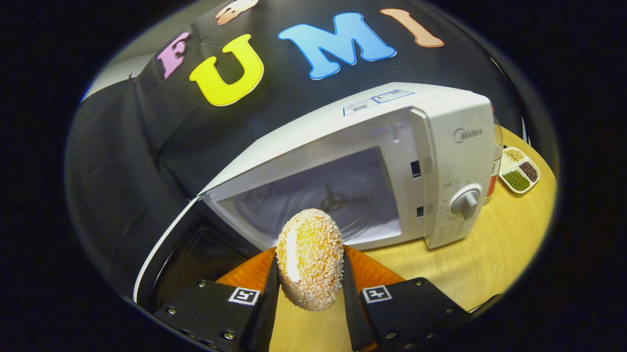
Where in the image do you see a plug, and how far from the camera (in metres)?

I don't see the plug anywhere in the frame.

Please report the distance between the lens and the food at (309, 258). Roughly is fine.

0.10 metres

